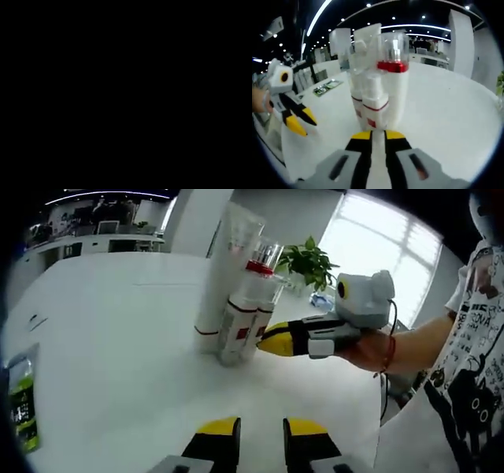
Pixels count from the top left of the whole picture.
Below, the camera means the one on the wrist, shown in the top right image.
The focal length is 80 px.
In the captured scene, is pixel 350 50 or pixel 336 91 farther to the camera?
pixel 350 50

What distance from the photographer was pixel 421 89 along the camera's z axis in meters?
0.290

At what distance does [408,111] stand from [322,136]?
0.222 m

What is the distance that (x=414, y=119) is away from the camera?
6.85 inches

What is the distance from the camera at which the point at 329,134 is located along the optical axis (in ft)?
0.479

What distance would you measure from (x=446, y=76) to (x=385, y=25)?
5.004 meters

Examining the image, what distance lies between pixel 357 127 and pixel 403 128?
0.332 ft

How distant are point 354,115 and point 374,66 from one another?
14.0 cm

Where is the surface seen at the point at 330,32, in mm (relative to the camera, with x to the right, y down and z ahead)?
(-2778, -3513, 3148)

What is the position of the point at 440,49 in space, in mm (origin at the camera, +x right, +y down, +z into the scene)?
(3151, -2297, 2872)

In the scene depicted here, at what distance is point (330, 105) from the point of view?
0.237 metres

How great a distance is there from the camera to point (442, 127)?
137 mm

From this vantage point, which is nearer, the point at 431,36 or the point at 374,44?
the point at 374,44

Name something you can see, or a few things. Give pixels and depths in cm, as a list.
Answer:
- bottles (374, 84): 8.9 cm

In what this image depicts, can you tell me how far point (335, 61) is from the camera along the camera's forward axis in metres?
1.838

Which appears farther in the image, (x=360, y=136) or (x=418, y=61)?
(x=418, y=61)

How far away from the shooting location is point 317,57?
11.559ft

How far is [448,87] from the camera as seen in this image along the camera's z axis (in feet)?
0.974
